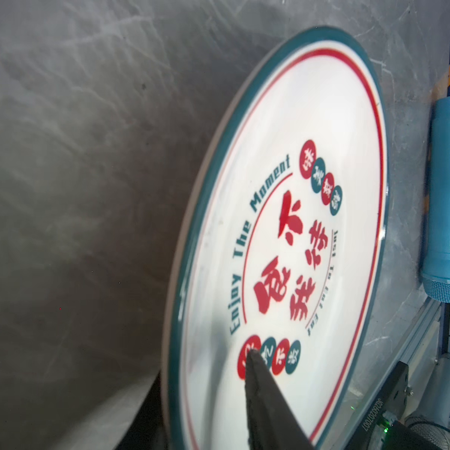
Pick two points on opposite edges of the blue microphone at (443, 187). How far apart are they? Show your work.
True span: about 23.3 cm
Endpoints: (441, 98), (447, 302)
Span in pixels = sqrt((447 - 441)^2 + (302 - 98)^2) = 204 px
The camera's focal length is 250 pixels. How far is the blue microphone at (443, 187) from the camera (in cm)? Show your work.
Depth = focal length * true span / span in pixels = 250 * 23.3 / 204 = 28.6 cm
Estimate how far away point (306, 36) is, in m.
0.090
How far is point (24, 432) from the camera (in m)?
0.078
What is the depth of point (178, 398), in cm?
6.8
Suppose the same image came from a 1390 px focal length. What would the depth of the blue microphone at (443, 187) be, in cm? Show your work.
Depth = focal length * true span / span in pixels = 1390 * 23.3 / 204 = 158.8 cm
